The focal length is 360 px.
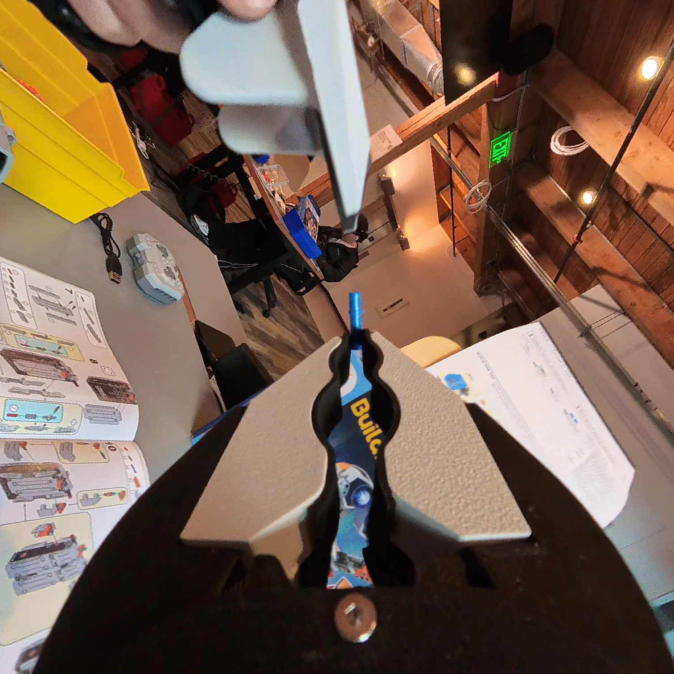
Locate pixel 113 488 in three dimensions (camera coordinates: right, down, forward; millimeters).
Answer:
(-182, 126, 299)

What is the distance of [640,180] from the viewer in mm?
2711

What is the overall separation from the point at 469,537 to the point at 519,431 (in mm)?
461

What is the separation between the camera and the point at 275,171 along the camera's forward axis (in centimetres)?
265.0

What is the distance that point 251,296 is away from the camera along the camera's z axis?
11.162 ft

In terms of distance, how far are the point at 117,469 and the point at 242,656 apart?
0.327 meters

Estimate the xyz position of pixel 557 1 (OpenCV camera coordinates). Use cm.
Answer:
(175.1, -262.1, 294.5)

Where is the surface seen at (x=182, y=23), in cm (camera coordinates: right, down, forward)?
(-6.0, -12.4, 16.0)

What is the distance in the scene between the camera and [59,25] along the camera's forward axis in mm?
164

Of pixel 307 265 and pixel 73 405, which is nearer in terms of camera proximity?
pixel 73 405

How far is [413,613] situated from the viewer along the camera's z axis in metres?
0.047

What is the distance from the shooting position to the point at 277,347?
3294 mm

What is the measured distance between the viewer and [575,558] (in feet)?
0.181

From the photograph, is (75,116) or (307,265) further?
(307,265)

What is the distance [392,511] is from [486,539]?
0.017m

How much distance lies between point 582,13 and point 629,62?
1.887ft

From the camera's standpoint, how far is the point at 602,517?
16.40 inches

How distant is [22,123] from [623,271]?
183.96 inches

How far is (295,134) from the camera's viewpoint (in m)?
0.173

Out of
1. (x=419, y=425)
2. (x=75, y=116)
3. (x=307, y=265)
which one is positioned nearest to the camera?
(x=419, y=425)

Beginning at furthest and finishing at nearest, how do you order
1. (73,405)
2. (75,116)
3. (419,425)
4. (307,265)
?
(307,265) > (75,116) > (73,405) > (419,425)
